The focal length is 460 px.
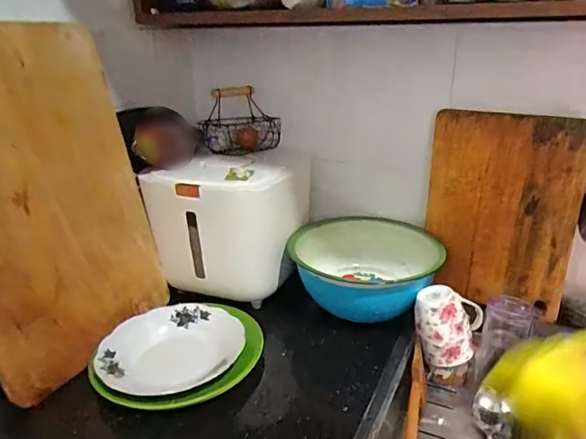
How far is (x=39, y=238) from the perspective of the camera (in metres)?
0.662

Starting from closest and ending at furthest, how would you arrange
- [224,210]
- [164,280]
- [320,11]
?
[320,11], [224,210], [164,280]

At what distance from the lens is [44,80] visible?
2.337 feet

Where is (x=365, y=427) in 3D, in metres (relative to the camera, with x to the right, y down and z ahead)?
(0.094, 0.270, 0.594)

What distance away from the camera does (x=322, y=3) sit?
2.308 feet

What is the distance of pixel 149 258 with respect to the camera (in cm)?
84.2

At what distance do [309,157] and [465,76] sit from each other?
1.073ft

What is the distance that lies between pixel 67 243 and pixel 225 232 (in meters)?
0.238

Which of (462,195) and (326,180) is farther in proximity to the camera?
(326,180)

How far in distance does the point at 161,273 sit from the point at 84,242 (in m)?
0.164

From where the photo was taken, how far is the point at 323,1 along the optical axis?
70.1cm

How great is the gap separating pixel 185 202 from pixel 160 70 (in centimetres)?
38.8

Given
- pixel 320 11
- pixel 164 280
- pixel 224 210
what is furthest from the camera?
pixel 164 280

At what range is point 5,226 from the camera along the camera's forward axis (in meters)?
0.621

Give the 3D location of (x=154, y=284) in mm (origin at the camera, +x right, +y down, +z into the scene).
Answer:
(-251, 117, 852)

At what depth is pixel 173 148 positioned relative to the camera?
915 millimetres

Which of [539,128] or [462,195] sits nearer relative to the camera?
[539,128]

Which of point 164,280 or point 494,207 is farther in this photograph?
point 164,280

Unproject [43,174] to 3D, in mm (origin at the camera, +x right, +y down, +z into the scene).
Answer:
(-363, -66, 694)

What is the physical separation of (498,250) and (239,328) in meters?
0.471

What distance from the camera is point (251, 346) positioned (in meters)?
0.706

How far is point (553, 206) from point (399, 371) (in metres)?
0.365

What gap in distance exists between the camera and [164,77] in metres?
1.031
